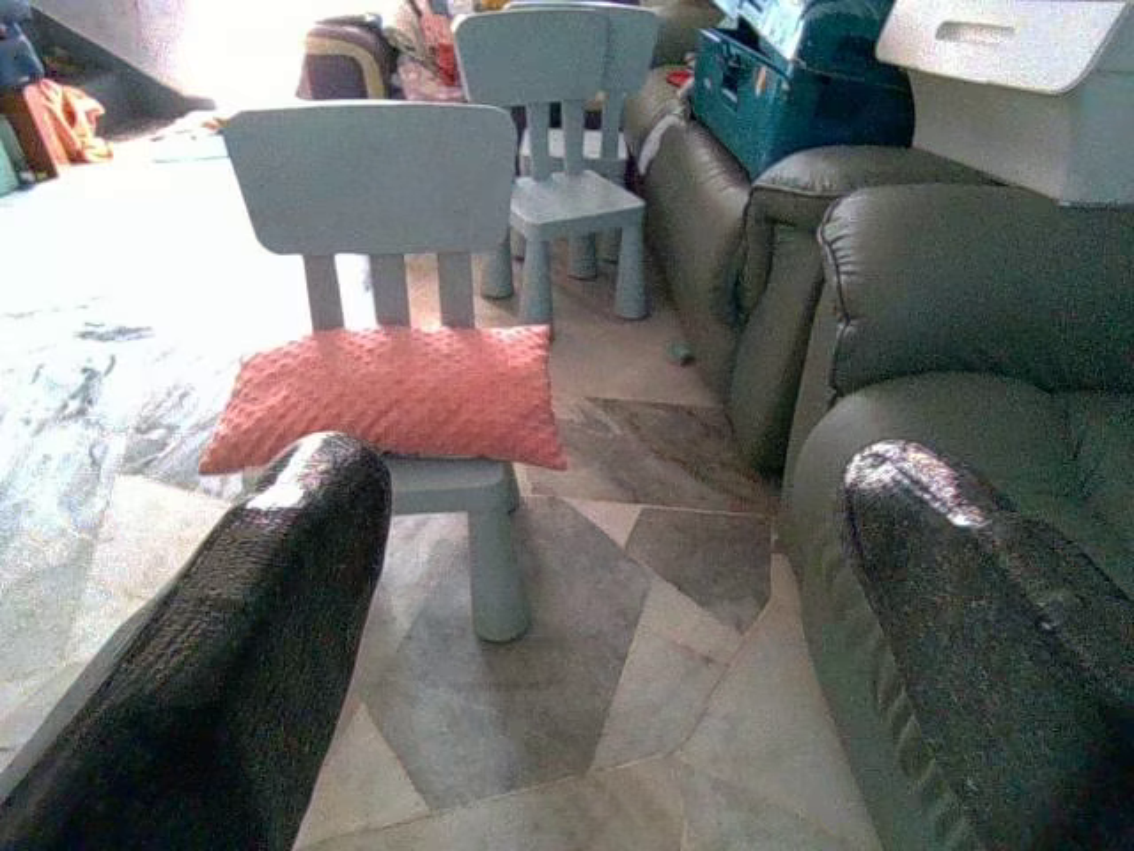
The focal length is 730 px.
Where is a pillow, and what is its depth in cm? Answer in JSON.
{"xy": [415, 390], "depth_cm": 88.5}
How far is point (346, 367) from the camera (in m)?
0.917
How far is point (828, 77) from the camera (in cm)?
104.9
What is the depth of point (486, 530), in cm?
93.2
